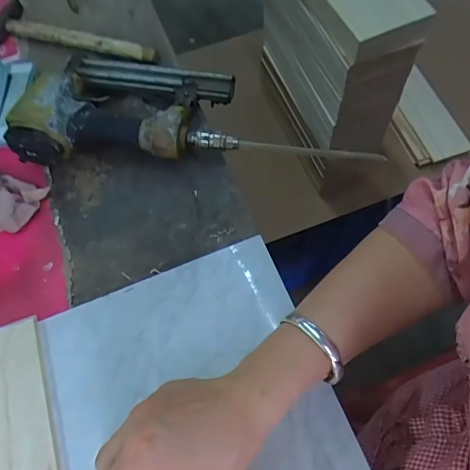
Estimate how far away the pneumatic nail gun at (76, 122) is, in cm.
48.8
